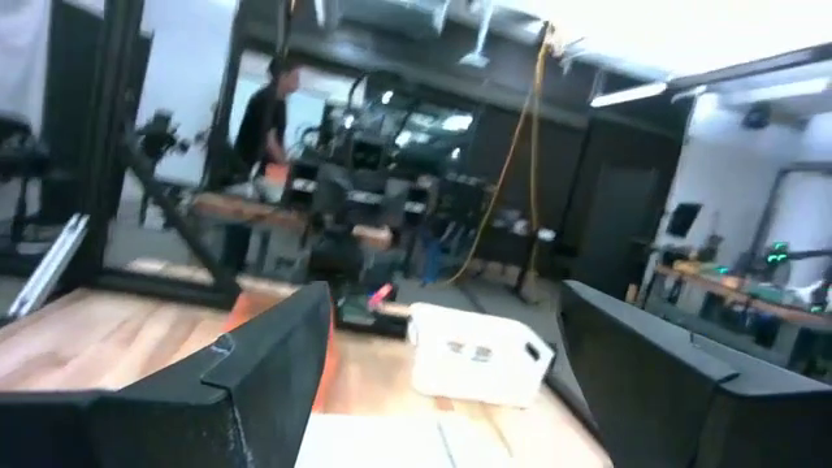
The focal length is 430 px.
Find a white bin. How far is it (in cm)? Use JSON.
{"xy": [484, 358], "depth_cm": 61.5}
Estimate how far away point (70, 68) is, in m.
2.438
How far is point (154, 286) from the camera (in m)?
0.663
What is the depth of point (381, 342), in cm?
70.0
